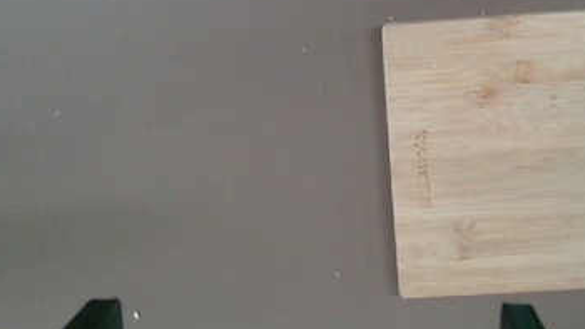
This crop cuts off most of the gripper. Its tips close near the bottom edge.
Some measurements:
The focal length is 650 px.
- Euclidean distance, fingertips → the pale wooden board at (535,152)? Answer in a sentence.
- The gap from the gripper tips to the pale wooden board at (535,152) is around 0.392 meters.
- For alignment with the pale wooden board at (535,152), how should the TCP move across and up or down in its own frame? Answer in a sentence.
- The in-plane displacement from the gripper axis to the pale wooden board at (535,152) amounts to 0.157 meters right and 0.037 meters down.
